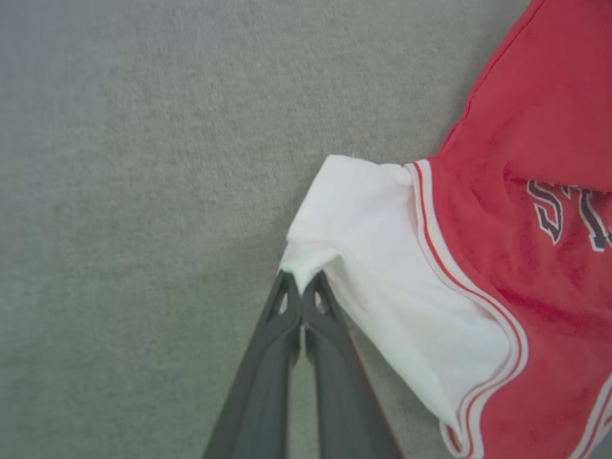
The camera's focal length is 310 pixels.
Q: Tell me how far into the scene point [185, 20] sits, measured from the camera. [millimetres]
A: about 210 millimetres
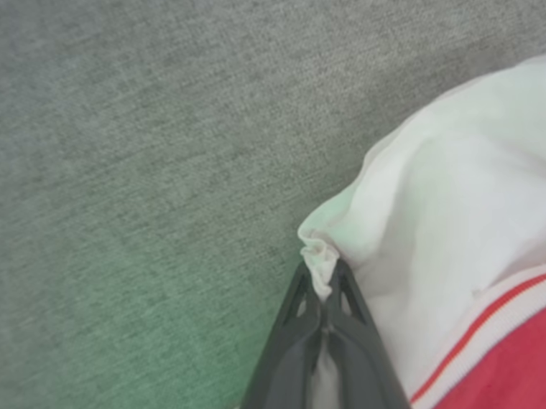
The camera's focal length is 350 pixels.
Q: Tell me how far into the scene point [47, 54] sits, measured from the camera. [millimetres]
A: about 122 millimetres
